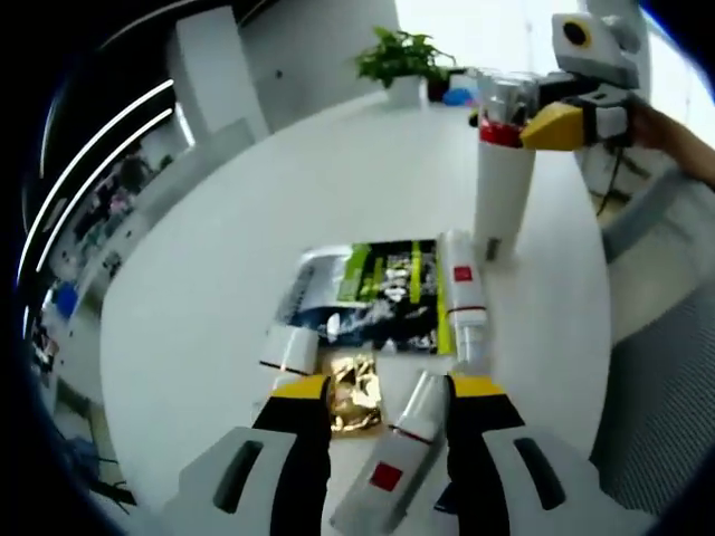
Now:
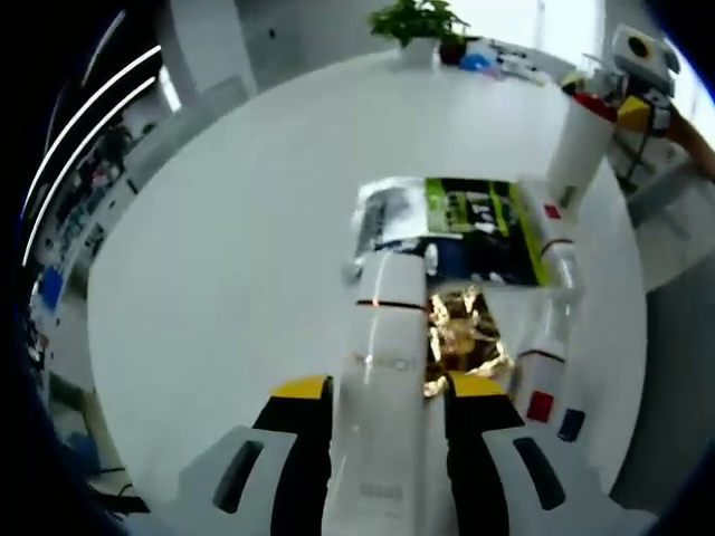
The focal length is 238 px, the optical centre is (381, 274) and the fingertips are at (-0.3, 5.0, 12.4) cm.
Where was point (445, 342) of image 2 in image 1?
[333, 401]
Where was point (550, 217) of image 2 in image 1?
[457, 280]
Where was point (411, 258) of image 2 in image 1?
[303, 329]
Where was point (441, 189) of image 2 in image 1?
[364, 256]
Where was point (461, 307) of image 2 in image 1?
[350, 373]
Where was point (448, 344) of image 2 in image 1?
[334, 404]
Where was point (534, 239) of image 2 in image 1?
[443, 304]
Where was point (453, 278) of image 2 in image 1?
[347, 346]
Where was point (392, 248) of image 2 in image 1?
[304, 317]
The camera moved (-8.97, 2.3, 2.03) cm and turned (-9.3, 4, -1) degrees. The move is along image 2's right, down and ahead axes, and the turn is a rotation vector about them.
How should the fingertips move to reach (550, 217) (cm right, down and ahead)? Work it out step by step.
In image 1: (457, 280)
Lens distortion: too large to triangulate
Estimated depth ≈ 15.2 cm
Right of the camera ≈ 13.6 cm
Down from the camera ≈ -4.7 cm
Offset = (right, down, depth) - fingertips = (13.6, -4.7, 15.2) - (-0.3, 5.0, 12.4) = (13.9, -9.7, 2.8) cm
Would closing now pinch that exact spot? no
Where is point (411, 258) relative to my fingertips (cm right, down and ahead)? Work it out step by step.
In image 1: (303, 329)
Lens distortion: small
With the camera's turn undone = (303, 329) rotated by (9.3, -4, 1) degrees = (286, 289)
Shift in x = 286 - 411 = -125 px
Pixels from centre = 286 - 381 = -95 px
Depth = (focal length · move right - pixels from centre · move ahead) / shift = (238 · (-8.97) - (-95) · 2.03) / (-125) = (-2134.86 - (-192.85)) / (-125) = -1942.01 / (-125) = 15.5 cm
Right of the camera = (x - centre x) · depth / focal length = (411 - 381) · 15.5 / 238 = 2.0 cm
Down from the camera = (y - centre y) · depth / focal length = (258 - 274) · 15.5 / 238 = -1.0 cm
Offset = (right, down, depth) - fingertips = (2.0, -1.0, 15.5) - (-0.3, 5.0, 12.4) = (2.3, -6.0, 3.1) cm
Would closing now pinch that exact spot? no
